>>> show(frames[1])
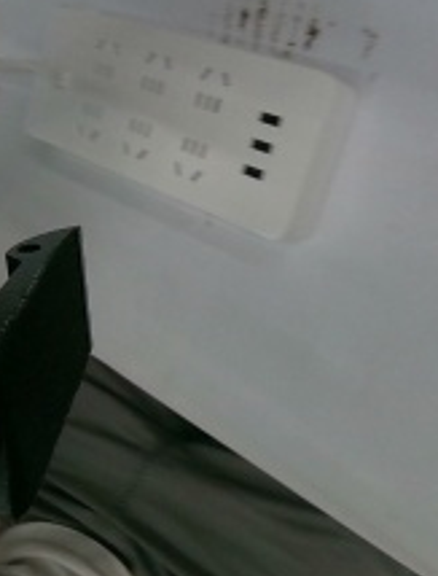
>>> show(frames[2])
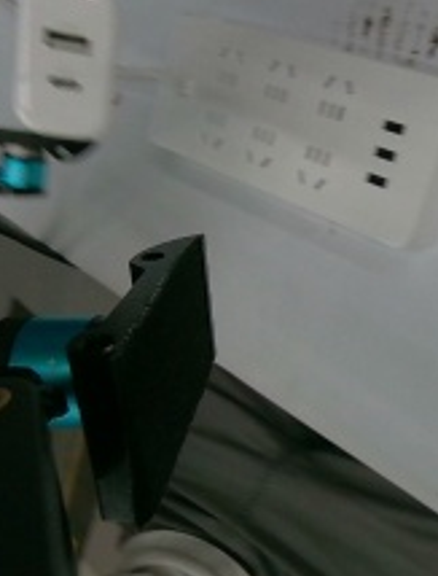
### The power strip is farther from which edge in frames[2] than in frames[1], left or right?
left

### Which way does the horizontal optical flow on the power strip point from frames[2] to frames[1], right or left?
left

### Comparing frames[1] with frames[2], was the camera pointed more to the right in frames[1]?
yes

